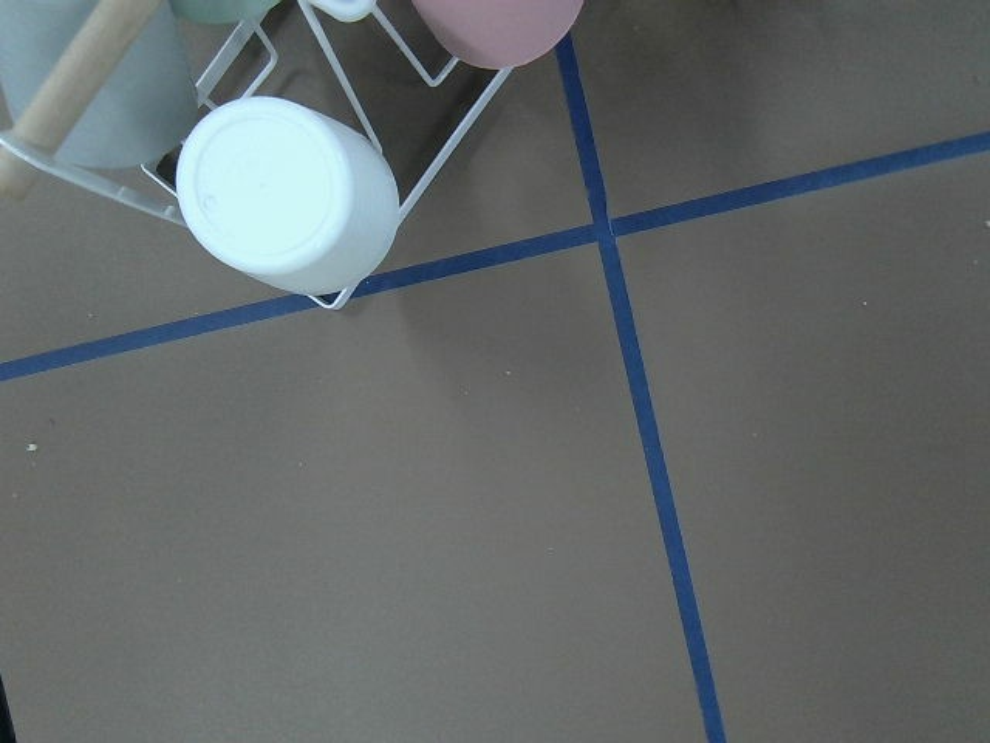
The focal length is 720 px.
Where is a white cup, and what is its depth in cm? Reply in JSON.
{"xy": [286, 194], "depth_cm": 22.9}
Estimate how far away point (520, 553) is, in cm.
39.3
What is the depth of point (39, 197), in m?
0.399
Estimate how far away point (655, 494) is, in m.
0.387
